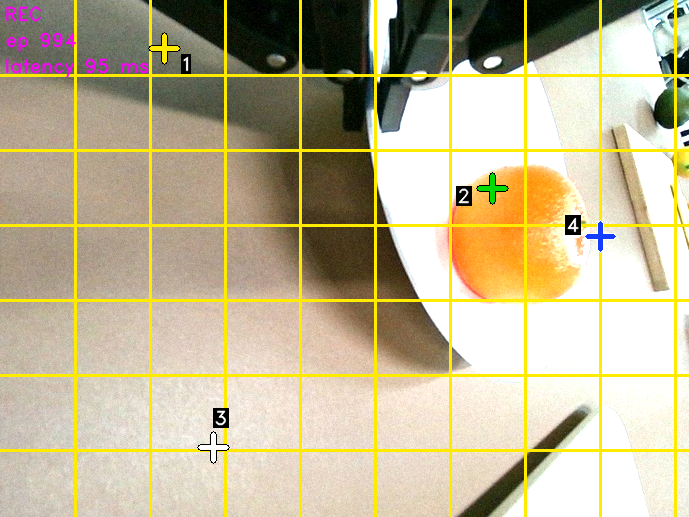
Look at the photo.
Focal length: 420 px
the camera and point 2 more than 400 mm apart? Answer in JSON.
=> {"value": false}
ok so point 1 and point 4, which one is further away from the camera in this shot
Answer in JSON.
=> {"value": "point 4"}
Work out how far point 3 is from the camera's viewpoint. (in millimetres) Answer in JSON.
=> {"value_mm": 129}
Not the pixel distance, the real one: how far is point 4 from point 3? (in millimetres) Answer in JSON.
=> {"value_mm": 447}
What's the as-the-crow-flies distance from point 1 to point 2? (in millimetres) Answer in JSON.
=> {"value_mm": 150}
